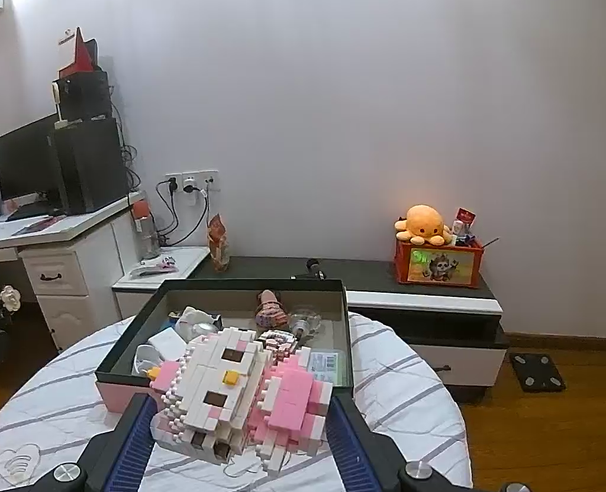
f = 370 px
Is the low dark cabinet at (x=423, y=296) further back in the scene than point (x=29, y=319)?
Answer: no
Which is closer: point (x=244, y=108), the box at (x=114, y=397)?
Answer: the box at (x=114, y=397)
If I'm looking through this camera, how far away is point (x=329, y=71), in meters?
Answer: 1.286 meters
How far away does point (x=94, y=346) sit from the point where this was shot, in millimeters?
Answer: 458 millimeters
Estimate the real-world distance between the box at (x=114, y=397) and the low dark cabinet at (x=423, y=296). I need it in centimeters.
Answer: 109.1 centimeters
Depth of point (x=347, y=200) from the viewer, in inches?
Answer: 57.3 inches
